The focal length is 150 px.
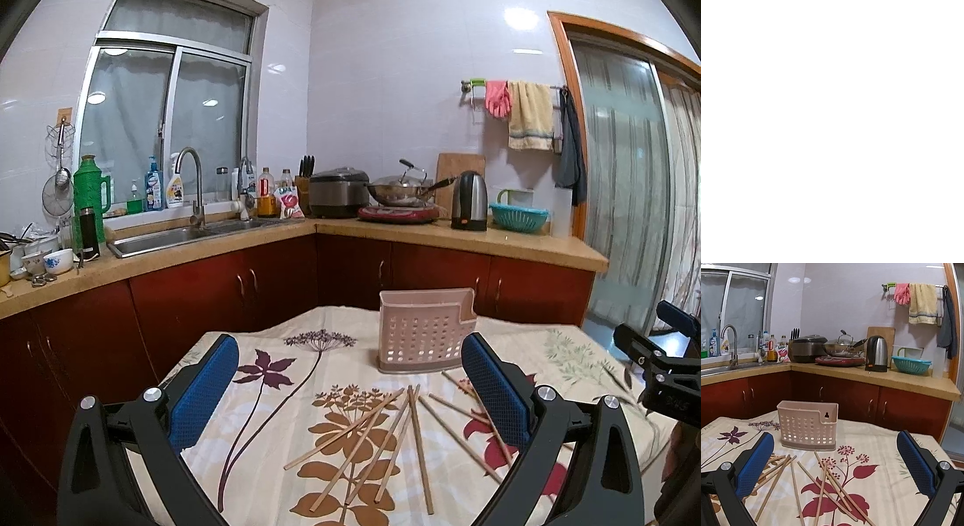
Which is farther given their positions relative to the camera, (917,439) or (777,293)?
(777,293)

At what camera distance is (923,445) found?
480mm

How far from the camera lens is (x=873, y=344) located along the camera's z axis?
86.5cm

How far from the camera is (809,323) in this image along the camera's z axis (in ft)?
5.559

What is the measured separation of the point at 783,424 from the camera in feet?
1.498

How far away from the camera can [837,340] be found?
106.2cm

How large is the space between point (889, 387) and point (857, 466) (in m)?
0.448

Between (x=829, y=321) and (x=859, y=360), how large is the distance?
2.209 feet

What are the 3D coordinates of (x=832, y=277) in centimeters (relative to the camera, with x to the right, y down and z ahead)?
(-0.6, -131.2, 135.0)

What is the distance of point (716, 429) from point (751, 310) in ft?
4.895

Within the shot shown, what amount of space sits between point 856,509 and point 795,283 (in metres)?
2.161

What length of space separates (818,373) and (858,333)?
663mm

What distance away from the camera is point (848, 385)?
86.2cm

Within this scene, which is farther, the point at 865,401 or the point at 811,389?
the point at 811,389

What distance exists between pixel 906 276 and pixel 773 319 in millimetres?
1439

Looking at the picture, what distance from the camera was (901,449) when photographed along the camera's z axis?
4.13 inches

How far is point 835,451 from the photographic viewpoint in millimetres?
479

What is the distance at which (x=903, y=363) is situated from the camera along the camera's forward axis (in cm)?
91.1

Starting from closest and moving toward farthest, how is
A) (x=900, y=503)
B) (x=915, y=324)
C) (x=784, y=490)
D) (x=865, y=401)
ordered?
(x=900, y=503) → (x=784, y=490) → (x=865, y=401) → (x=915, y=324)

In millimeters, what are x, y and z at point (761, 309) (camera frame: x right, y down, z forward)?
(-858, -1017, 1476)

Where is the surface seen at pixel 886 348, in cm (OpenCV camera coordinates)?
(34.1, -29.1, 89.3)

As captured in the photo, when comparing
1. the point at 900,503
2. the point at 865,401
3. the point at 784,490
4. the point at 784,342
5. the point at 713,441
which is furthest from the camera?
the point at 784,342

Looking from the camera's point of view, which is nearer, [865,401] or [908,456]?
[908,456]
